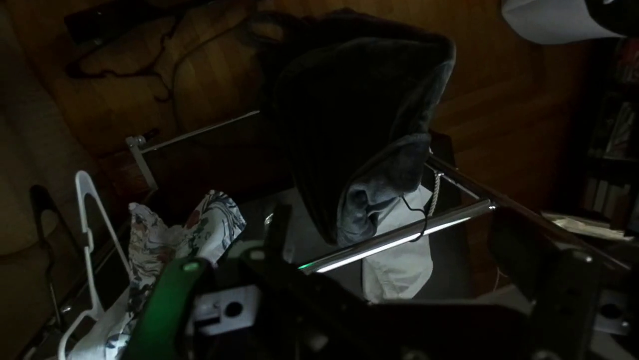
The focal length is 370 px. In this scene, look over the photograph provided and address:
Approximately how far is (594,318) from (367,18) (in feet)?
2.939

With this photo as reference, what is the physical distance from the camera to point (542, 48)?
1384mm

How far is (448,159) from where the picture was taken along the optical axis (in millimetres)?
960

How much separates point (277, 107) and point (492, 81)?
33.29 inches

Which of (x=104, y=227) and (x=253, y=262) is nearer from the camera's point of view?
(x=253, y=262)

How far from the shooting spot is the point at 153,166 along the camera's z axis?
125.0cm

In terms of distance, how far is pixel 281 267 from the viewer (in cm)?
10.8

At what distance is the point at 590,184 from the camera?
148.2 cm

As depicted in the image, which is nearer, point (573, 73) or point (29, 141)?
point (29, 141)

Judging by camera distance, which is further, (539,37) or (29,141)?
(539,37)

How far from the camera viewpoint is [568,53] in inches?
55.22

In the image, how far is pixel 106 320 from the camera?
511 millimetres

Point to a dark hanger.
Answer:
[131,74]

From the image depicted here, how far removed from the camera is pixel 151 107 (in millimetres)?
1211

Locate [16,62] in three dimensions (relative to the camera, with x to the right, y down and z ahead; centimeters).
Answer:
(-88.7, -34.5, 106.6)

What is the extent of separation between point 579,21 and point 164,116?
139.1 centimetres

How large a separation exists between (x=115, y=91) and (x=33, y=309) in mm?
672

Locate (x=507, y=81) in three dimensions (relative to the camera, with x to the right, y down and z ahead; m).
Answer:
(0.710, -0.379, 1.396)
